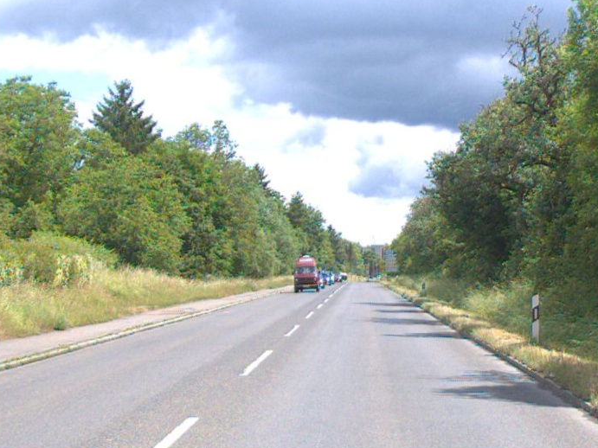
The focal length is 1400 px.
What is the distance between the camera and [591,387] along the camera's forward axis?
1676 cm

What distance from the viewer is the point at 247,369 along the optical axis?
2166 centimetres

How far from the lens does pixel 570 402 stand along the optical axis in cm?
1675

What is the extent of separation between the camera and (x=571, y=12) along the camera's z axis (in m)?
34.1

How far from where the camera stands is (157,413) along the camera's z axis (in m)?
15.3

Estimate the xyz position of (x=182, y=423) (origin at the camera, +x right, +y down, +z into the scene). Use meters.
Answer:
(-1.18, 1.93, 14.24)

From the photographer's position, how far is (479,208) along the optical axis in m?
62.0

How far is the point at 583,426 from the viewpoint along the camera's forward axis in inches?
553

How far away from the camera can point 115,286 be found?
227ft

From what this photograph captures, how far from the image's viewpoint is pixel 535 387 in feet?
61.7
